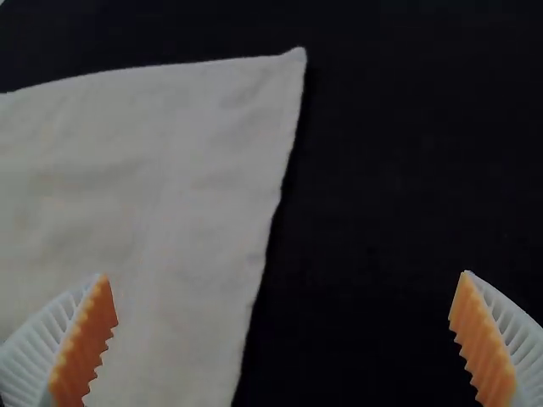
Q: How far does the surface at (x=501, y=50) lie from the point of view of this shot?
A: approximately 29.1cm
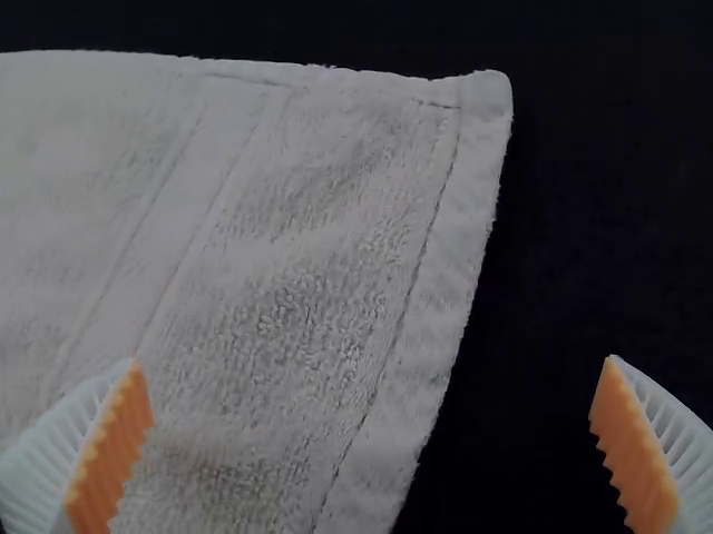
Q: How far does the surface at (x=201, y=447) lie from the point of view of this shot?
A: approximately 12.6cm
